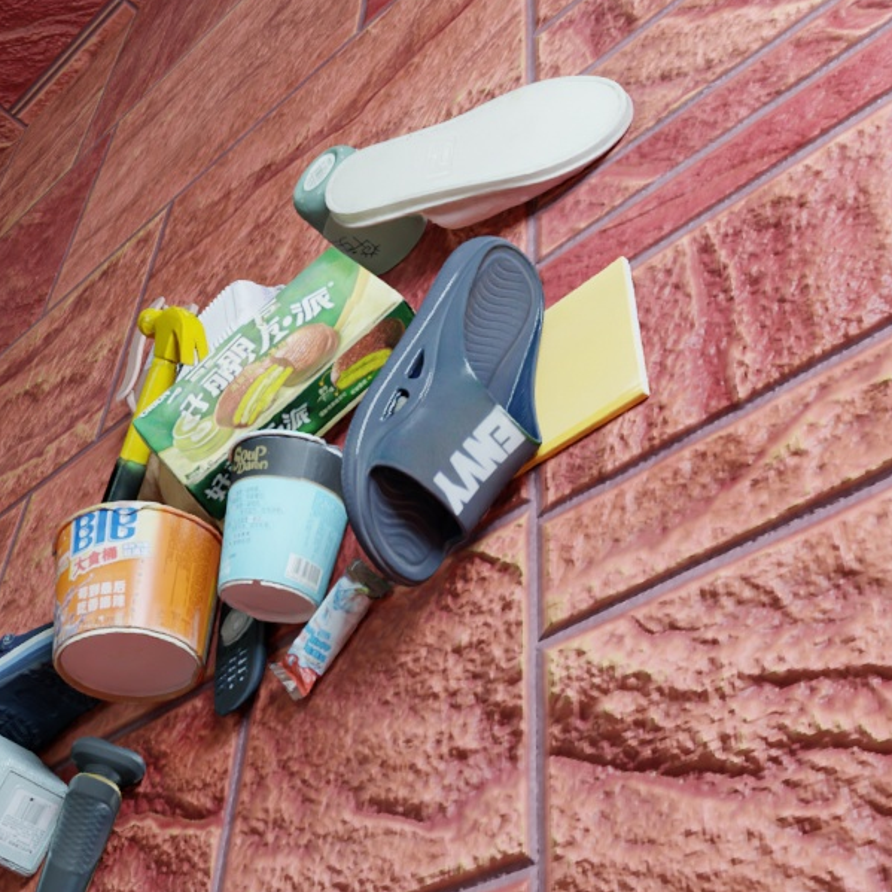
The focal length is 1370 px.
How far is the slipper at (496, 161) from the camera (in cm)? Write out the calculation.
Edge pixels: (330, 215), (632, 101)
Actual span across the view ≈ 27.4 cm
Span in the image = sqrt((632 - 330)^2 + (215 - 101)^2) = 323 px
Distance = focal length * actual span / span in the image = 1370 * 27.4 / 323 = 116.2 cm
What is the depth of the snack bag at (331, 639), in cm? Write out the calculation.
Edge pixels: (375, 571), (284, 687)
Actual span across the view ≈ 10.5 cm
Span in the image = sqrt((375 - 284)^2 + (687 - 571)^2) = 147 px
Distance = focal length * actual span / span in the image = 1370 * 10.5 / 147 = 97.9 cm
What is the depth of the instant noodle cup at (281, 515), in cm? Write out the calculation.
Edge pixels: (295, 432), (274, 623)
Actual span across the view ≈ 14.6 cm
Span in the image = sqrt((295 - 274)^2 + (623 - 432)^2) = 192 px
Distance = focal length * actual span / span in the image = 1370 * 14.6 / 192 = 104.2 cm
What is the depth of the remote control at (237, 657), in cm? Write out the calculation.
Edge pixels: (239, 610), (227, 715)
Actual span across the view ≈ 8.1 cm
Span in the image = sqrt((239 - 227)^2 + (715 - 610)^2) = 106 px
Distance = focal length * actual span / span in the image = 1370 * 8.1 / 106 = 104.7 cm
